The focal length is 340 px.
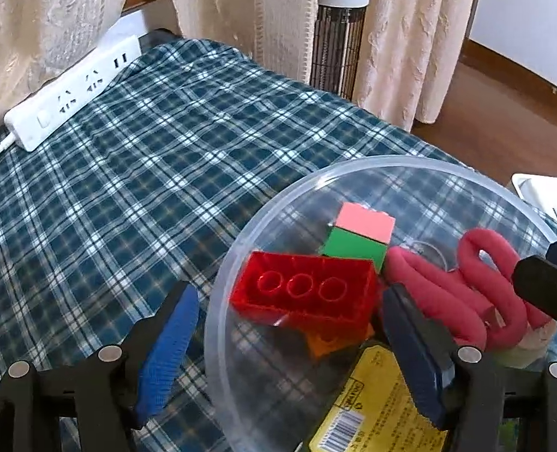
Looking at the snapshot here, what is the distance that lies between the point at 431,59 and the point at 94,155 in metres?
1.298

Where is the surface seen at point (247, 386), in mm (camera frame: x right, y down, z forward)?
(-15, 79, 151)

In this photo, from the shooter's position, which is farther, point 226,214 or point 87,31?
point 87,31

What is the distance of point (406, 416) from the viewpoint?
0.117 m

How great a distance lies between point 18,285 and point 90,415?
199 millimetres

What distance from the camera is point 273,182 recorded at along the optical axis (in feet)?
0.779

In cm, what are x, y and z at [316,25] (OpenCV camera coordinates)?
(5.9, -31.7, 46.2)

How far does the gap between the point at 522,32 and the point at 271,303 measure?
2.524m

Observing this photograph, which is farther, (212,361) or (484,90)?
(484,90)

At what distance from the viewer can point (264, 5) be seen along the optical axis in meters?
0.397

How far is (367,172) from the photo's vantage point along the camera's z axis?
20.7 centimetres

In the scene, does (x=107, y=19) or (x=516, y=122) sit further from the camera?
(x=516, y=122)

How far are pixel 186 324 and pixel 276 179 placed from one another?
15.4 centimetres

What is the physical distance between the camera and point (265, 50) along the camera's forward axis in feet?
1.513

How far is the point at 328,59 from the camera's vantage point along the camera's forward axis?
21.08 inches

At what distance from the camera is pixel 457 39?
1.028 metres

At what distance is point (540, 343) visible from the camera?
0.135 metres

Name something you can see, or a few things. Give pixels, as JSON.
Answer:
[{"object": "clear round plastic bowl", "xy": [396, 178]}]
